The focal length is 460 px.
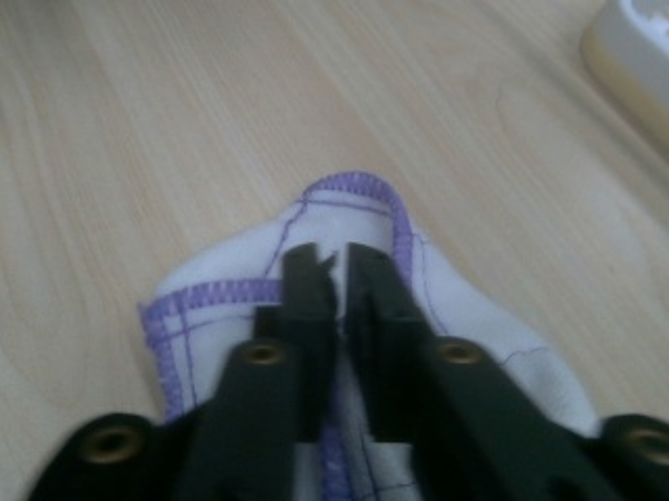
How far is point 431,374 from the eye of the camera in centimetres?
6.9

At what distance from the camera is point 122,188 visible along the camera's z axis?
14.3 cm

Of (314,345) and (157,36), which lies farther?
(157,36)

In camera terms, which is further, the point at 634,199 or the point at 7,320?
the point at 634,199

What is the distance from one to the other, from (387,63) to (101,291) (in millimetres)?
144

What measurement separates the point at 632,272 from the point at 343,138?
0.11 meters

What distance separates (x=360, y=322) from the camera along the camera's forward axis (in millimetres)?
89

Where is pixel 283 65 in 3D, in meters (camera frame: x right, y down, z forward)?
(-0.021, -0.075, 0.182)

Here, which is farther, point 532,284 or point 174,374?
point 532,284

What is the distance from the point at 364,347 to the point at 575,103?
0.561 ft

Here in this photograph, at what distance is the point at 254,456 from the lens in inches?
2.04

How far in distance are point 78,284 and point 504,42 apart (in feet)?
0.67

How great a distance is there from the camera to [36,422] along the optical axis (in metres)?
0.11

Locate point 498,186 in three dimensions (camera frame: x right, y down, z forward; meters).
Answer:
(0.060, -0.023, 0.173)

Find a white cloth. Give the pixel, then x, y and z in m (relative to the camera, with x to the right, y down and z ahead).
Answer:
(463,314), at (0.035, 0.017, 0.128)

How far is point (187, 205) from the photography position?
0.14 metres

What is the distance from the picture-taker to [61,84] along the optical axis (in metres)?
0.16

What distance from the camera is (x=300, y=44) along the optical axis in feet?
0.62
